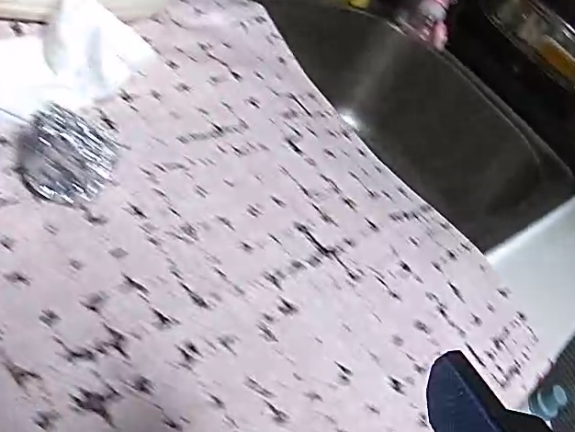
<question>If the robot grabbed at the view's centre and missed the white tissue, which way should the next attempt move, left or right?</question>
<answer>left</answer>
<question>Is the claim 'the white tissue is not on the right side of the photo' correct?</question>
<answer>yes</answer>
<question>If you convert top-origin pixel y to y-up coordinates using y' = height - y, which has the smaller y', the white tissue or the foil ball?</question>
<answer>the foil ball</answer>
